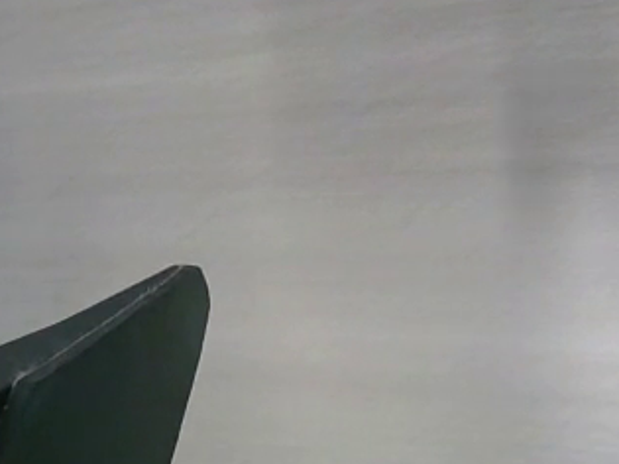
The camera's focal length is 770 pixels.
Determine whether the spot at (525, 24) is located at a distance greater than 500 mm from the camera. Answer in JSON.
Answer: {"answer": false}
Can you tell how far the spot at (199, 384) is from the camera (mm)? Roughly is fine. Answer in JSON.
Answer: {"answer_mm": 437}
Give me the depth of the spot at (191, 130). Measure in mm. Roughly is fine. Answer in JSON.
Answer: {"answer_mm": 413}
Compute the depth of the spot at (291, 20) in camera coordinates. Measure in mm. Roughly is fine. Answer in JSON.
Answer: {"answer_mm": 376}
Say how far the spot at (291, 20) is from the spot at (199, 384). Measure in mm. Roughly is fine. Answer in JSON.
Answer: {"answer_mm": 201}
Along the viewing direction, how far away is the spot at (566, 409) (mm)? Roughly is fine. Answer in JSON.
Answer: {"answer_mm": 345}
